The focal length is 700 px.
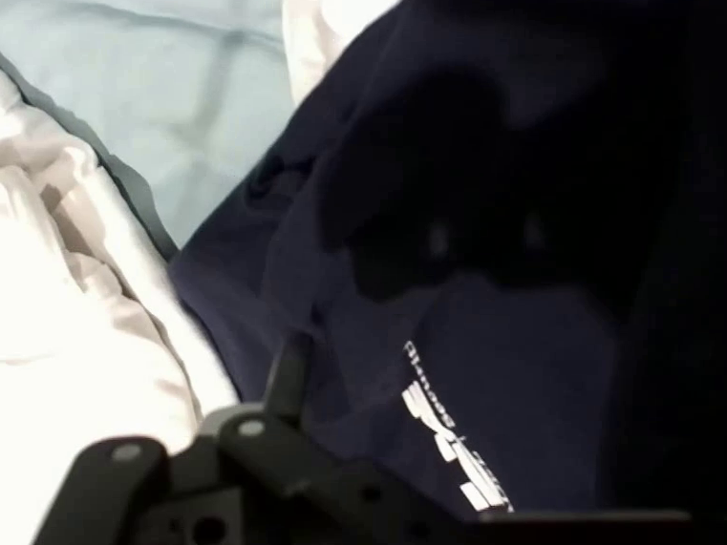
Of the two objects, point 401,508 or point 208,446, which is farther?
point 208,446

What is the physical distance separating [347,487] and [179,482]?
3.3 cm

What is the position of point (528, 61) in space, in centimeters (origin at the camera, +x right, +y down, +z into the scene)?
(3.5, -4.4, 14.8)

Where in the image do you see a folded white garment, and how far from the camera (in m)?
(10, 329), 0.334 m

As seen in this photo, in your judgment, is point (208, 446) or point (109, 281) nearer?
point (208, 446)

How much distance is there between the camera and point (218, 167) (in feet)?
0.998

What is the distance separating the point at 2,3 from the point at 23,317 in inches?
5.29

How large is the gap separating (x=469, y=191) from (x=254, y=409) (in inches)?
2.92

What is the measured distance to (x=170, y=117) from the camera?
11.74 inches

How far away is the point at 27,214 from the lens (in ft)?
0.926

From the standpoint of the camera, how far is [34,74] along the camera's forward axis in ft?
1.001

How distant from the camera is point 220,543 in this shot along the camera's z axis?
11.4 centimetres

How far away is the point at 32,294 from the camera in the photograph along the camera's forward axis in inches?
12.14

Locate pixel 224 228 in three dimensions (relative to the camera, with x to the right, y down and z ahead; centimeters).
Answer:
(-4.5, -1.4, 22.7)

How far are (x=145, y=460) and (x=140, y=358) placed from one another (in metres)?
0.220

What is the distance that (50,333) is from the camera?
1.073ft

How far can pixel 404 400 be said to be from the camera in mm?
223

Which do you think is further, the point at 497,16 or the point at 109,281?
the point at 109,281
